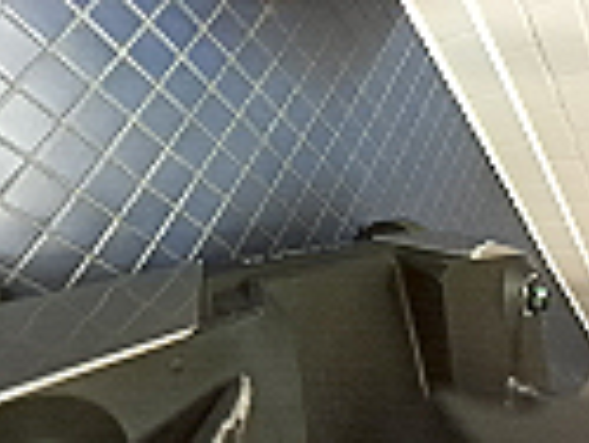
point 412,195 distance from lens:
0.83 m
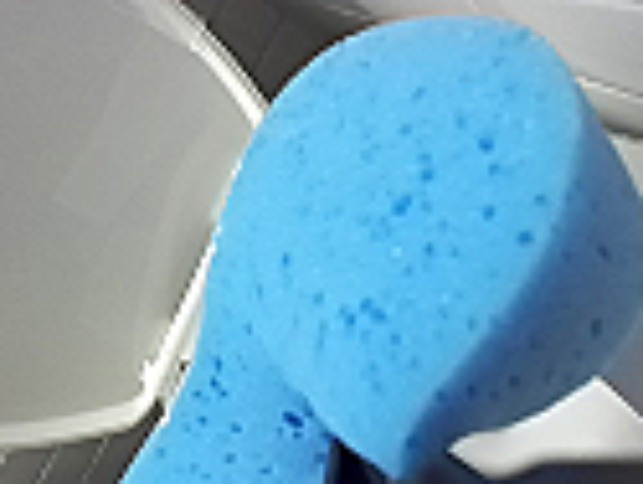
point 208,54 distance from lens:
0.30 m
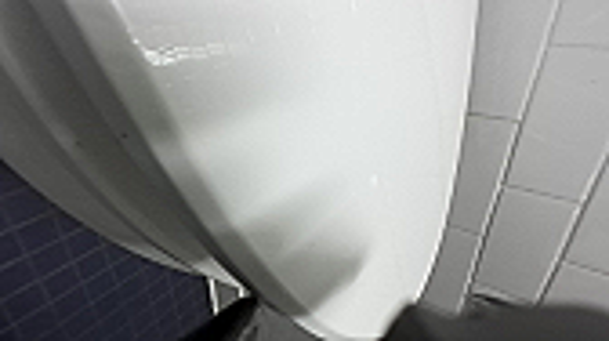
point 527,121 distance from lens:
0.37 m
